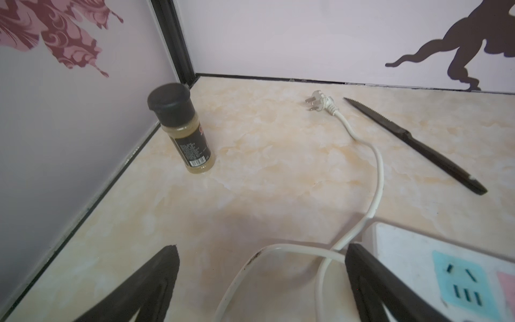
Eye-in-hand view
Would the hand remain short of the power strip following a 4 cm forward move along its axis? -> No
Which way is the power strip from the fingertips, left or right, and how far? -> Right by 15.4 cm
